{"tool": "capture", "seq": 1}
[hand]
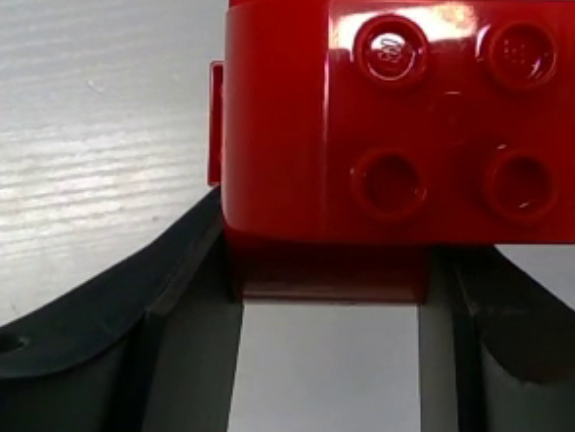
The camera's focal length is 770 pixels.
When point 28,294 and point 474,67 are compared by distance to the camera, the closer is point 474,67.
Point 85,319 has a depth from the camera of eighty-eight millimetres.
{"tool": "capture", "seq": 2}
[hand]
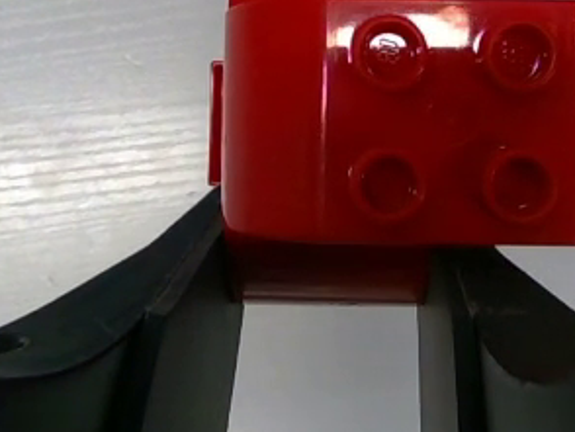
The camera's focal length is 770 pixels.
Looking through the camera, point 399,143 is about ninety-four millimetres away.
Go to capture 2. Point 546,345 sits seventy-six millimetres from the camera.
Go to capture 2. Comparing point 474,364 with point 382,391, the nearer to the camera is point 474,364.
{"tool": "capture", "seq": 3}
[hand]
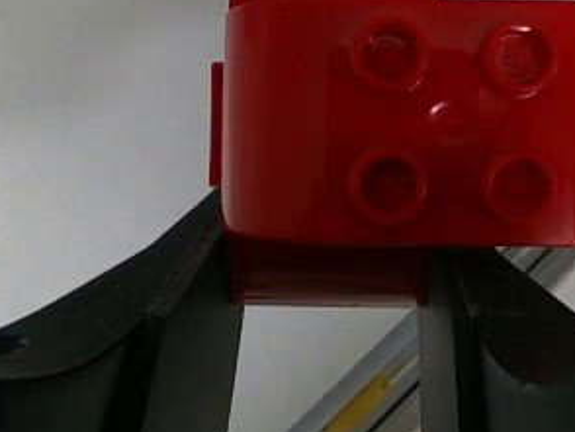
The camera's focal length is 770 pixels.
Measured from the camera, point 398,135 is ninety-five millimetres away.
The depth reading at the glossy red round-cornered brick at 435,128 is ninety-four millimetres.
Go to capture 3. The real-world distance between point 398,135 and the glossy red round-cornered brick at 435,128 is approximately five millimetres.
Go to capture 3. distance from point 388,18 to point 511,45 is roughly sixteen millimetres
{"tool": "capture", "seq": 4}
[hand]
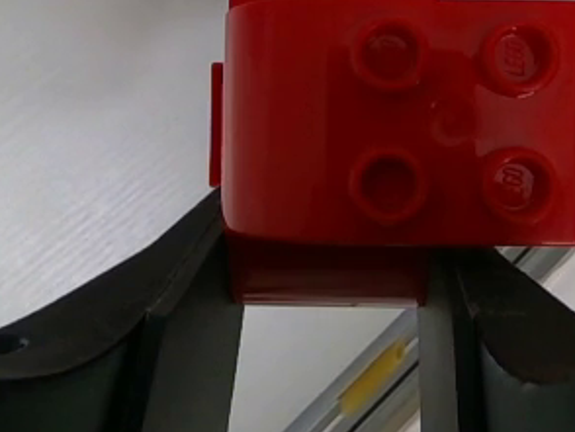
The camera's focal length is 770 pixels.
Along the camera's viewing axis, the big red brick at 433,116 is ninety-four millimetres out.
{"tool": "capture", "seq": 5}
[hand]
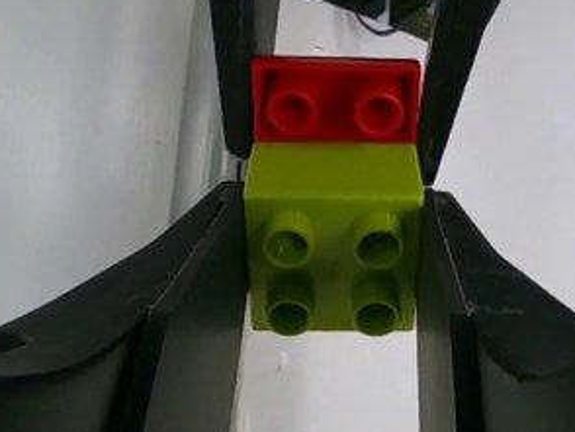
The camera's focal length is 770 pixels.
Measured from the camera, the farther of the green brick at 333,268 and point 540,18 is point 540,18.
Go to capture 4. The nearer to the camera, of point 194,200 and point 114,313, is point 114,313.
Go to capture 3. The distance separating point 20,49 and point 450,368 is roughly two hundred twenty millimetres.
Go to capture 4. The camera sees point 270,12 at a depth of one hundred millimetres.
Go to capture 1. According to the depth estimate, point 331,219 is ninety-seven millimetres from the camera.
